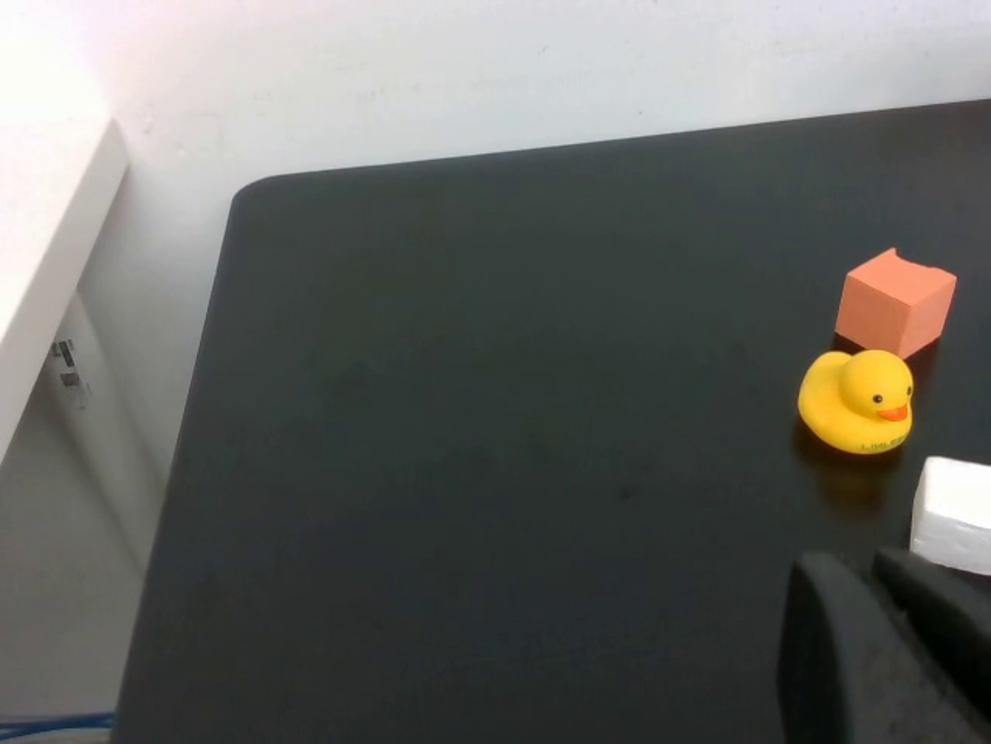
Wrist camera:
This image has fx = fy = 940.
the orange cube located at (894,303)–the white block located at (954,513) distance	12.9 centimetres.
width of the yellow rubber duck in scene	4.9 centimetres.
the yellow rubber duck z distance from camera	41.7 centimetres.
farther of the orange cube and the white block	The orange cube.
